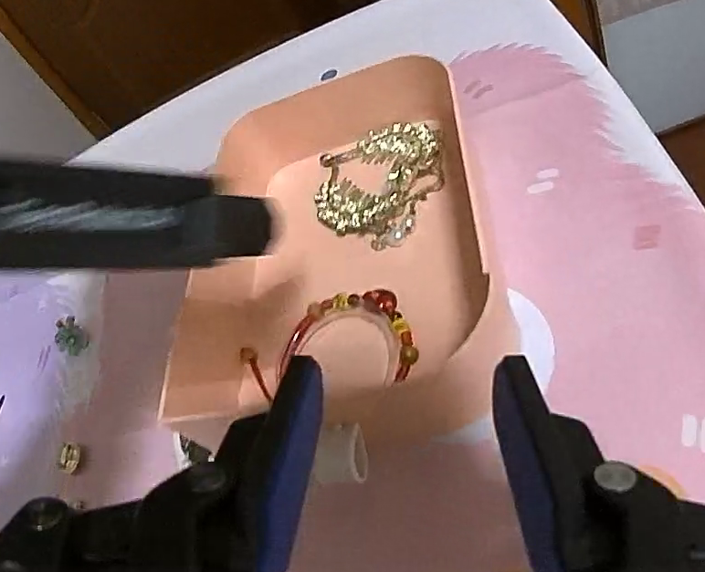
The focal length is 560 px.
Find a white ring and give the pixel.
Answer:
(346, 455)

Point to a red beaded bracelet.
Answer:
(369, 308)

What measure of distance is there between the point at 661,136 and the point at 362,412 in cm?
106.9

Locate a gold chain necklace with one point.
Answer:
(383, 182)

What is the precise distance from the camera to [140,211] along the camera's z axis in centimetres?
10.3

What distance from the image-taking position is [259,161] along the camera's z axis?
0.313m

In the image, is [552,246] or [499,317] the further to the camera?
[552,246]

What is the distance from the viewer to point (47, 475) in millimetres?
284

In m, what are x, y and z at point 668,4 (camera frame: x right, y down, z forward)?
(0.517, -0.459, 0.730)

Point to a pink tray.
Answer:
(259, 145)

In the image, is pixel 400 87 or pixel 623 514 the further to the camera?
pixel 400 87

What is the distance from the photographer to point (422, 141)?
27.6cm

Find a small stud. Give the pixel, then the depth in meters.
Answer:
(69,457), 0.281 meters

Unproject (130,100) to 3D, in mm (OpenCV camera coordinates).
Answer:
(-667, -526, 1495)

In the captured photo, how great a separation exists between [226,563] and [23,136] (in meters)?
1.534

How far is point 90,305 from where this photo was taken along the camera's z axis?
0.347m

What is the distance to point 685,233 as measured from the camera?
197mm

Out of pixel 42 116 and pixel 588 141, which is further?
pixel 42 116

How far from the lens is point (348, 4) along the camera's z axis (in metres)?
1.317

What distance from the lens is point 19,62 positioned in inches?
50.50

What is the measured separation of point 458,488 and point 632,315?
0.091m

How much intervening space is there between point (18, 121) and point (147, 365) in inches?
52.17
